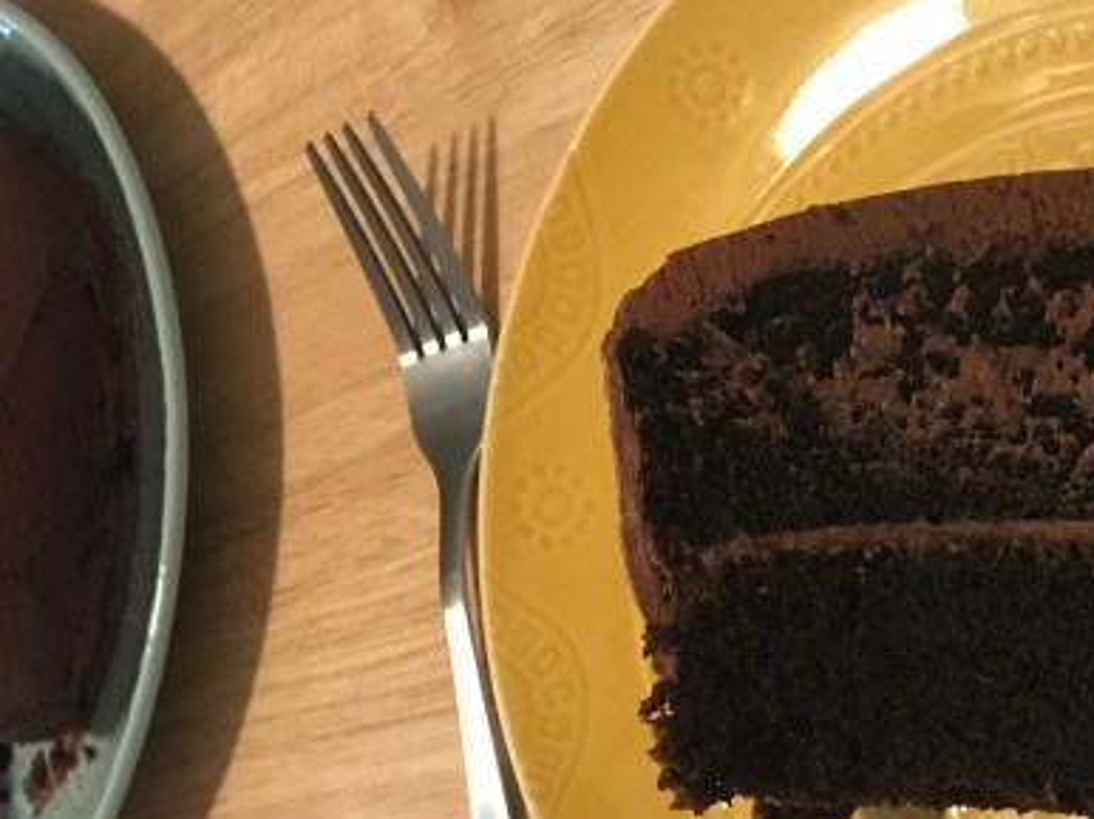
How long is the fork tines please?
45 mm

